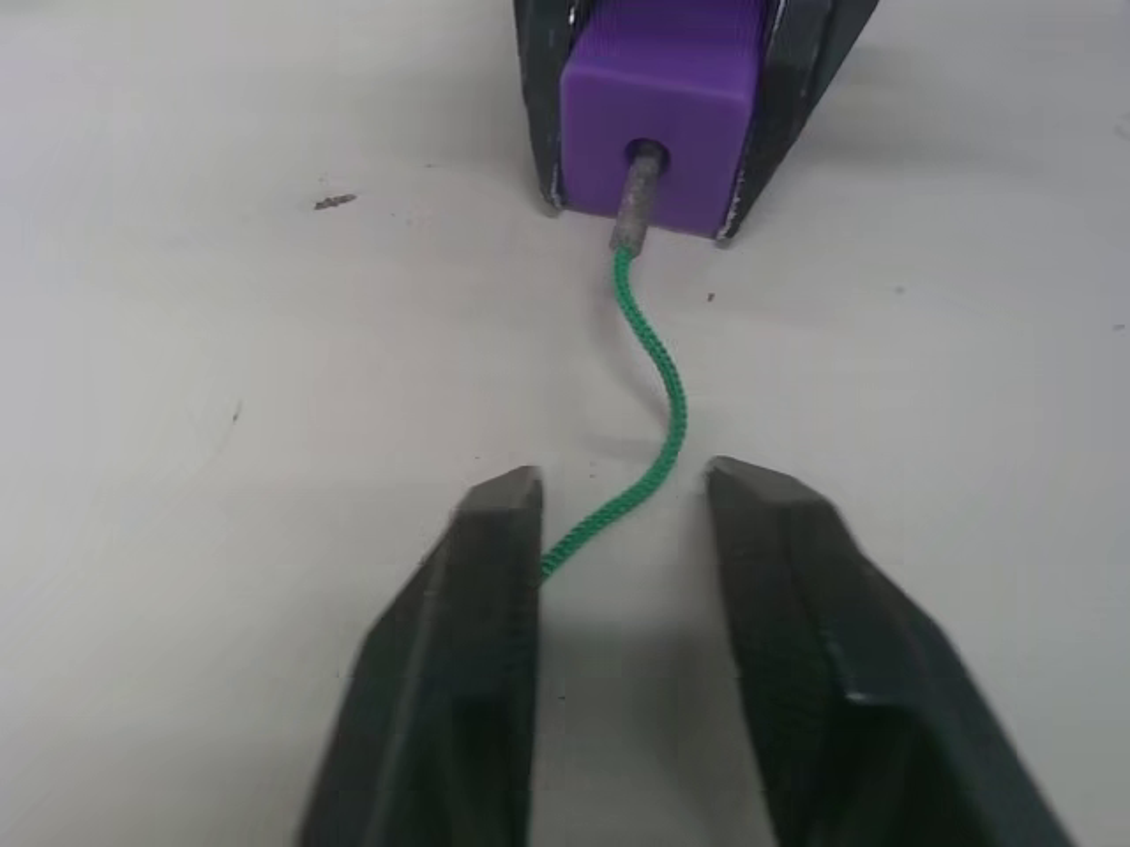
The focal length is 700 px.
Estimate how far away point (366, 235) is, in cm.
12.3
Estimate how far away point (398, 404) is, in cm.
10.6
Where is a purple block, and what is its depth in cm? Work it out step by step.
Position in the image: (661, 71)
Edges: (561, 93), (750, 120)
Size in the image = sqrt((750 - 561)**2 + (120 - 93)**2) = 191 px
Actual size ~ 2.8 cm
Depth = focal length * actual size / size in the image = 700 * 2.8 / 191 = 10.3 cm
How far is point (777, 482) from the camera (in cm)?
8.9
